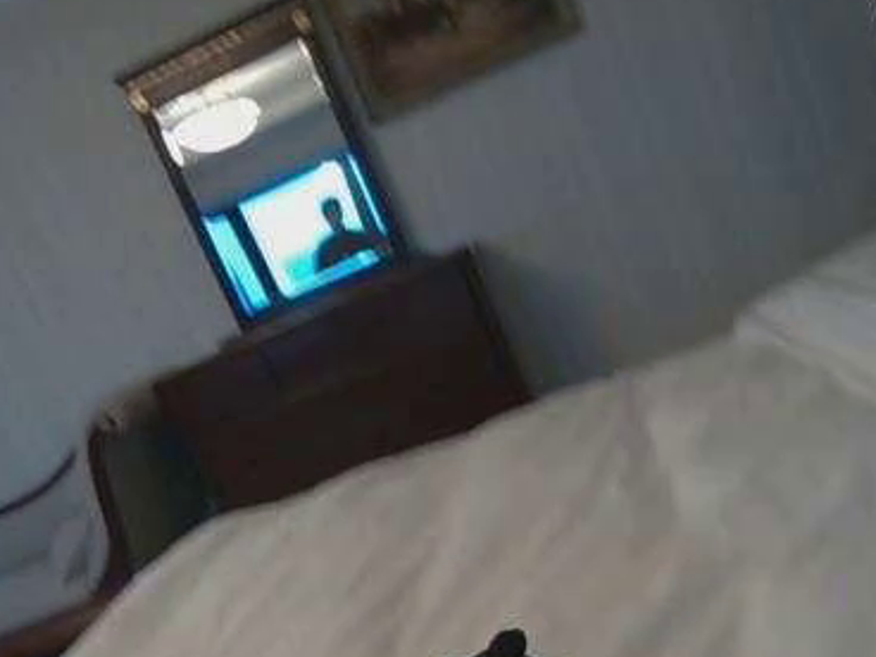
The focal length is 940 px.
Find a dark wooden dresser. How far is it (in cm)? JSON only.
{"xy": [396, 363], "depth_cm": 304.9}
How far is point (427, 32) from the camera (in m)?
3.233
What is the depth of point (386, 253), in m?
3.416
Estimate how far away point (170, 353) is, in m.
3.588
